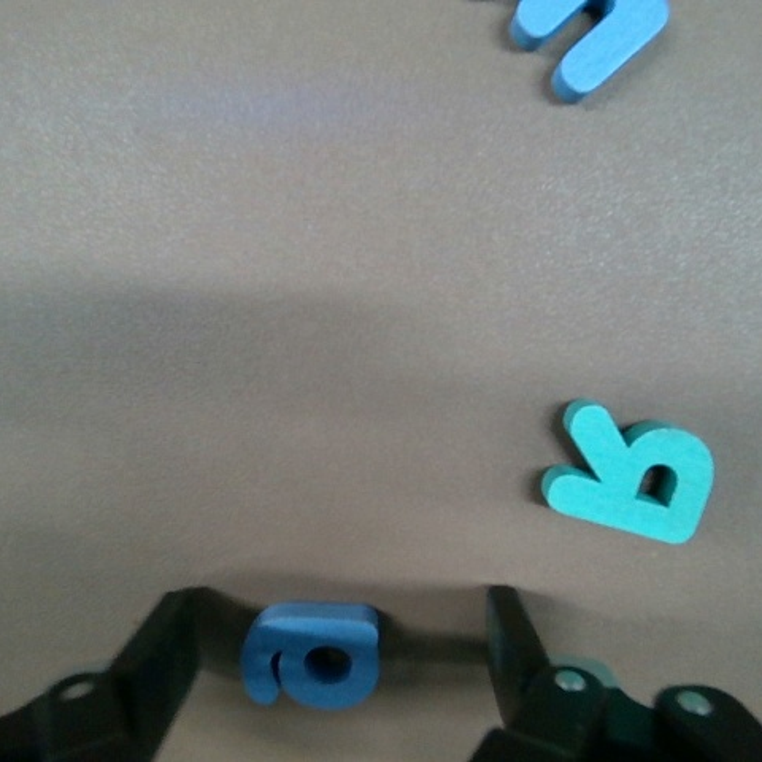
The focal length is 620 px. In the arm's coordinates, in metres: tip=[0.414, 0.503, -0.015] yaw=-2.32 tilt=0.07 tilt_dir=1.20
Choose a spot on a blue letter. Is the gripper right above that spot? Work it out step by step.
Blue letter: at (313, 653)
Where the gripper would land: (340, 607)
Offset right in the image ≈ -0.005 m
Offset up in the image ≈ -0.005 m
Image right, in the arm's axes = (cos(yaw), sin(yaw)) = (cos(-2.32), sin(-2.32)) = (-0.681, -0.732)
Image up, in the arm's axes = (-sin(yaw), cos(yaw)) = (0.732, -0.681)
Move = offset right · image right + offset up · image up = -0.005 · (-0.681, -0.732) + (-0.005) · (0.732, -0.681) = (0.000, 0.007) m
Target = tip + move = (0.414, 0.503) + (0.000, 0.007) = (0.414, 0.510) m
Distance to move = √(0.000² + 0.007²) = 0.007 m
Lined up (within 0.02 m)? 0.007 < 0.02, so yes
